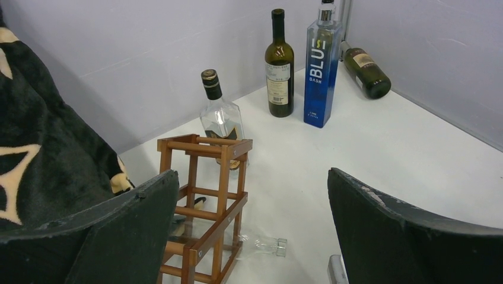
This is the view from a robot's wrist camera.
Does the wine bottle located at column 220, row 113 sit on the left-hand side of the gripper in this picture? Reply YES or NO.
Answer: YES
I need the approach-axis distance from the fingertips to the wine bottle located at column 220, row 113. In inches, please. Reply in plain English.
Answer: Measured along the approach axis, the fingertips are short of the wine bottle located at column 220, row 113 by 11.0 inches.
How far forward is the rack located at column 228, row 150, measured from the fingertips along where the gripper points? In inches, please. Reply in plain English.
Answer: The forward distance from the fingertips along the gripper's axis to the rack located at column 228, row 150 is 6.2 inches.
Compute the lateral displacement of the rack located at column 228, row 150 from the center of the fingertips. In inches, please. Reply in plain English.
Answer: The TCP must translate sideways to align with the rack located at column 228, row 150, by 1.5 inches to the left.
